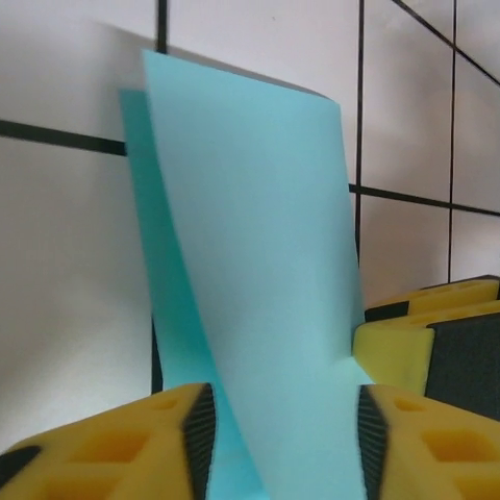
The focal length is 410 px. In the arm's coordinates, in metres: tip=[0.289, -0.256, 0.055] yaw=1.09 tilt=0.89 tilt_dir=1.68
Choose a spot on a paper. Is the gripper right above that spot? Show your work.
Paper: at (263, 261)
Spot straight below the gripper: (175, 362)
Gap right in the picture: about 0.034 m
Gap up in the picture: about 0.030 m
Picture right, in the arm's axes = (cos(yaw), sin(yaw)) = (cos(1.09), sin(1.09)) = (0.462, 0.887)
Picture up, in the arm's axes = (-sin(yaw), cos(yaw)) = (-0.887, 0.462)
Move = gap right * picture right + gap up * picture up = 0.034 * (0.462, 0.887) + 0.030 * (-0.887, 0.462) = (-0.011, 0.044) m
Target = tip + move = (0.289, -0.256) + (-0.011, 0.044) = (0.278, -0.212) m
Distance to move = sqrt((-0.011)^2 + 0.044^2) = 0.045 m
Lined up (within 0.02 m)? 0.045 >= 0.02, so no
